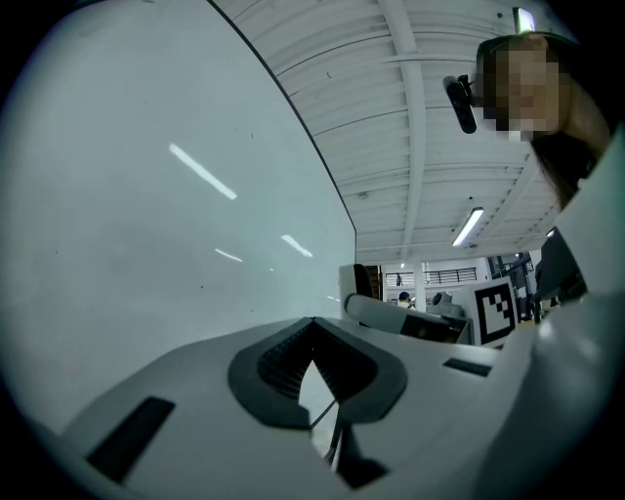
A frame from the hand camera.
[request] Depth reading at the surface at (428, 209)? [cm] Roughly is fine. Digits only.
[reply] 198
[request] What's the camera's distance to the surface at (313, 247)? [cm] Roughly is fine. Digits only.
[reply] 39
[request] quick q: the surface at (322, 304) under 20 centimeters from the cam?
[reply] No
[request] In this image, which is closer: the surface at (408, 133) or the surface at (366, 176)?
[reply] surface at (408, 133)
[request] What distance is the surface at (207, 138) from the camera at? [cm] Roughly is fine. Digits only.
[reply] 14
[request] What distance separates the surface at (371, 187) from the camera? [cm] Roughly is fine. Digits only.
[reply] 188
